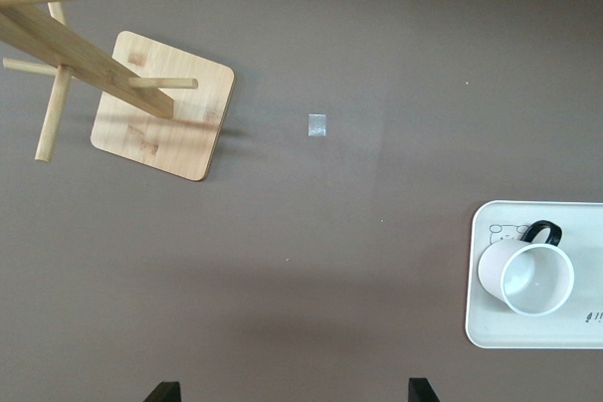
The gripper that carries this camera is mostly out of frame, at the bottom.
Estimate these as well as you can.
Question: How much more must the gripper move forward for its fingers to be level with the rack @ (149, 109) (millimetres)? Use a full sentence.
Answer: The approach depth from the fingertips to the rack @ (149, 109) is about 330mm.

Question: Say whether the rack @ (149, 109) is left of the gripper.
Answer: yes

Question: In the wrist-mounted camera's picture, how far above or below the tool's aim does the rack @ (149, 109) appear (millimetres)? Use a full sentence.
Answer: In the wrist camera image, the vertical offset of the rack @ (149, 109) from the gripper's pointing line is 199mm up.

